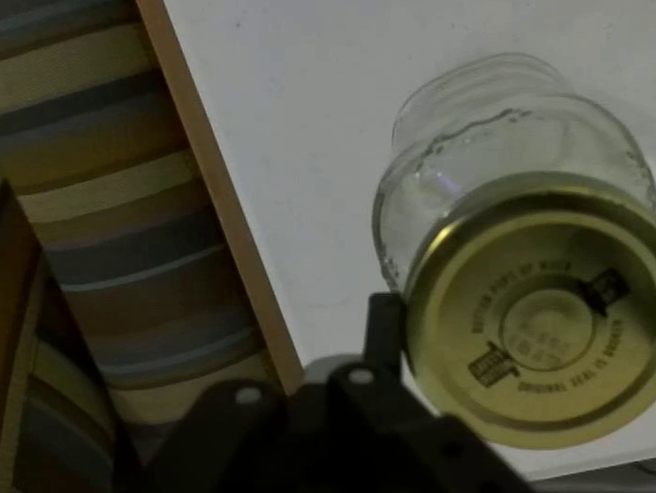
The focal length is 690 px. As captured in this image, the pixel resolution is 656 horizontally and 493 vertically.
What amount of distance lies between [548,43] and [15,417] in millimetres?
351

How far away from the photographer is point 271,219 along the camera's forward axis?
1.126 ft

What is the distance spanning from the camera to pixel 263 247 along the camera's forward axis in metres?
0.35

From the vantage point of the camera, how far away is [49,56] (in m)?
0.38

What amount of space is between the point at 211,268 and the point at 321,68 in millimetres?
152

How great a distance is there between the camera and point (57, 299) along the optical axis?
0.47 metres

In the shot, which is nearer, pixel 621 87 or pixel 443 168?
pixel 443 168

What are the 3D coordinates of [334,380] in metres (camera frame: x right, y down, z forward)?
(0.001, 0.023, 0.120)

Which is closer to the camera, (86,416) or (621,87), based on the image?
(621,87)

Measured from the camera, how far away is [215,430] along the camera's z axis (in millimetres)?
107

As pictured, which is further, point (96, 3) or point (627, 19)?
point (96, 3)

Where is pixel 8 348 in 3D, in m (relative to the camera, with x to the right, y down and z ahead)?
(-0.187, 0.061, 0.442)

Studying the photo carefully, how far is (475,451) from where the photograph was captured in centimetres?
9.2

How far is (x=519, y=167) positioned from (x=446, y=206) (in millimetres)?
20

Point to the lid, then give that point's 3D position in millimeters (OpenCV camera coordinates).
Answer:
(549, 316), at (50, 16, 151)

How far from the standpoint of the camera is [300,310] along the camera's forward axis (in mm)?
361

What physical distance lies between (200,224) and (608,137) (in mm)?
275

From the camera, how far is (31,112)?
394mm
